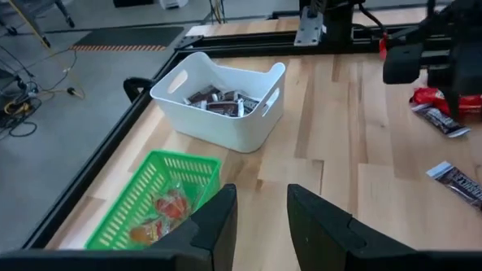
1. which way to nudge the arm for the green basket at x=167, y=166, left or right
left
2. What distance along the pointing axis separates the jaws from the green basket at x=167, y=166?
24.9 cm
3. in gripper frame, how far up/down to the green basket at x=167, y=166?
9.7 cm down
